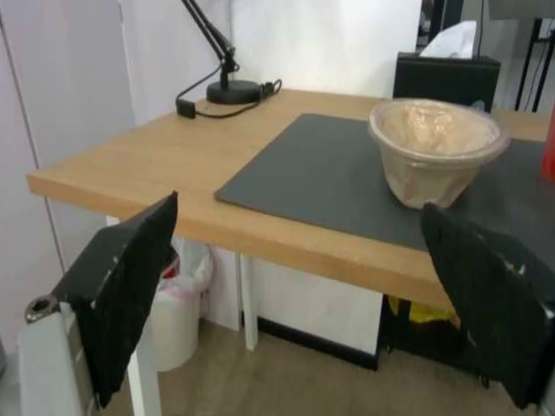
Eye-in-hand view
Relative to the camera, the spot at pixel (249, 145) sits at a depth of 55cm.
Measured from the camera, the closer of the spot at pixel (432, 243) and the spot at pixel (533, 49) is the spot at pixel (432, 243).
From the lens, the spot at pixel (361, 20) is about 83cm away.
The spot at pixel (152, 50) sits 105cm from the camera.
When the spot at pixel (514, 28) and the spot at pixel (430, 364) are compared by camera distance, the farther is the spot at pixel (514, 28).
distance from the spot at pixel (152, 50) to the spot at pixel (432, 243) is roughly 112cm
